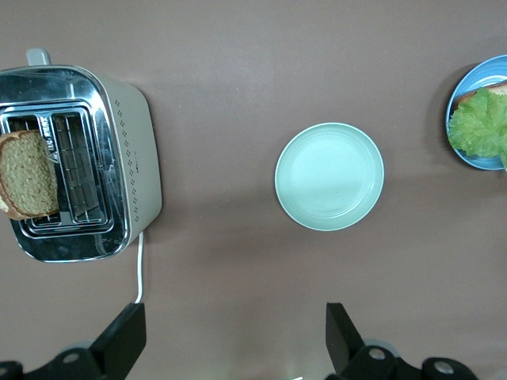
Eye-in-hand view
Q: Of the left or right border of the picture, which does the toaster sit nearer to? Answer in JSON.
A: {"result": "left"}
Q: Does the right half of the photo contain less or more of the toaster than the left half? Answer in JSON.
A: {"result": "less"}
